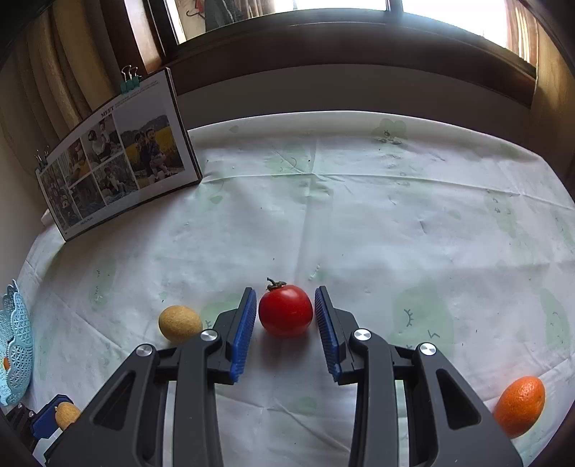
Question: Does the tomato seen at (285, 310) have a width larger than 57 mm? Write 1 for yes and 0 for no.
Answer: 0

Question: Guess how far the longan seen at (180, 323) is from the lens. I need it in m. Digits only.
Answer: 0.111

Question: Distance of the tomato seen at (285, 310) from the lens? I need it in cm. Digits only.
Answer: 10.4

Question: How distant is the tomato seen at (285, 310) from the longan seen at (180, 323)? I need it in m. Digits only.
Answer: 0.063

